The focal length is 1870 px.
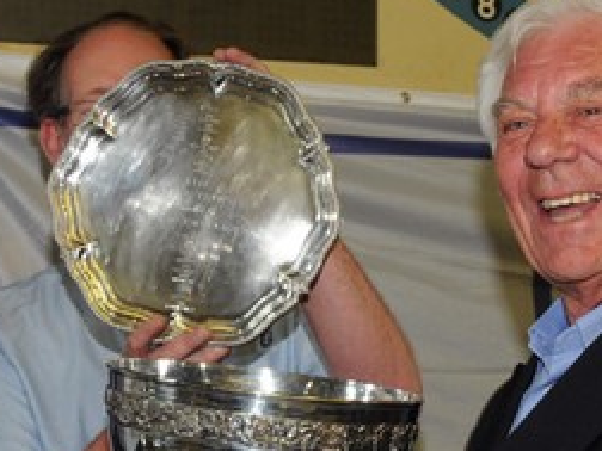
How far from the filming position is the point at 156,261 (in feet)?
6.92

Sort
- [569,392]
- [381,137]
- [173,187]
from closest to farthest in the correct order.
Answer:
[569,392]
[173,187]
[381,137]

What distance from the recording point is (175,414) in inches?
65.3

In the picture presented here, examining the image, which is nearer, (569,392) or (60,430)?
(569,392)

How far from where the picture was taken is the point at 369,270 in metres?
3.50

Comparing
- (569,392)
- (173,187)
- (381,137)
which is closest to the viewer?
(569,392)

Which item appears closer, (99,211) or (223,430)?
(223,430)

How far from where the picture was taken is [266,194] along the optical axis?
2145 millimetres

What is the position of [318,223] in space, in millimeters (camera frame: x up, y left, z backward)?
(3, -20, -2150)

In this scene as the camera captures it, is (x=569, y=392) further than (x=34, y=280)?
No

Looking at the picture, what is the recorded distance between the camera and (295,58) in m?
3.81

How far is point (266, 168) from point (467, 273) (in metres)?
1.50

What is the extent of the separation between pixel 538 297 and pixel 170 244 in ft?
5.41

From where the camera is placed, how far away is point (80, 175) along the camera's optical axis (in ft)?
7.05

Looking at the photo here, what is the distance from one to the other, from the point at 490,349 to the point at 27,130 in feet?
3.25

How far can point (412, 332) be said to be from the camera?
3526 millimetres

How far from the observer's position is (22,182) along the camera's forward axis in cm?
324

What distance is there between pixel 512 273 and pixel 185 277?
1.61 metres

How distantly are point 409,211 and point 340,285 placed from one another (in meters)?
1.37

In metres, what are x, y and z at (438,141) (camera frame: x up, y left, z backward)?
(0.16, -0.26, -3.58)

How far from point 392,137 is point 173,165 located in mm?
1451

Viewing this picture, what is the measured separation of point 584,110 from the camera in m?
1.74

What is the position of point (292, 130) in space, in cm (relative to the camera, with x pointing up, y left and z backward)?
(11, 1, -217)
